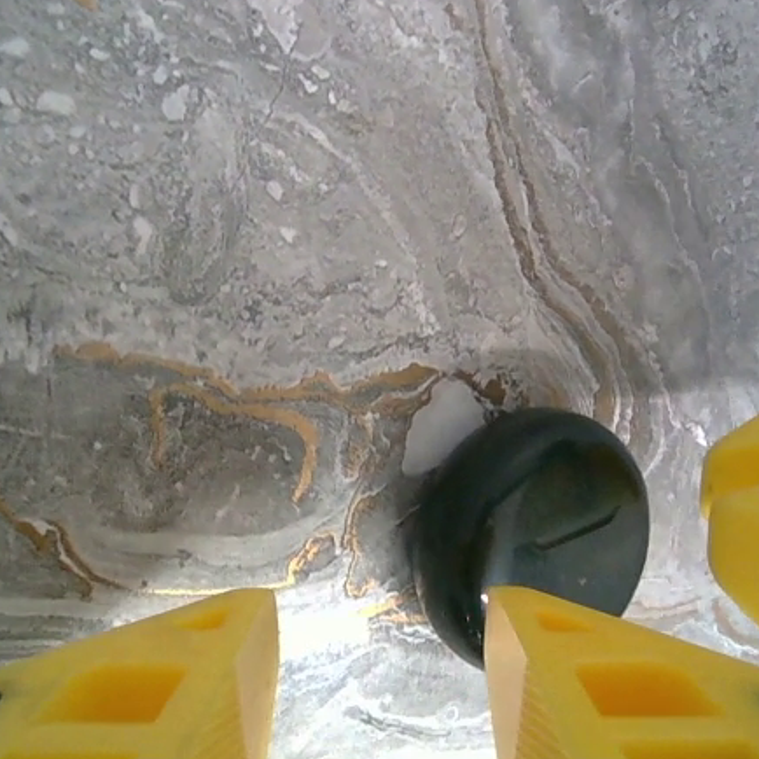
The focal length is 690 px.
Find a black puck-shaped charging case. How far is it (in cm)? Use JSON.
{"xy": [529, 506], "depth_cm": 11.6}
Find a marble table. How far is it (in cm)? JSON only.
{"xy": [154, 208], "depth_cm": 9.6}
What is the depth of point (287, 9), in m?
0.102
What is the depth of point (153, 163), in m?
0.095
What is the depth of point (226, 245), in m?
0.102
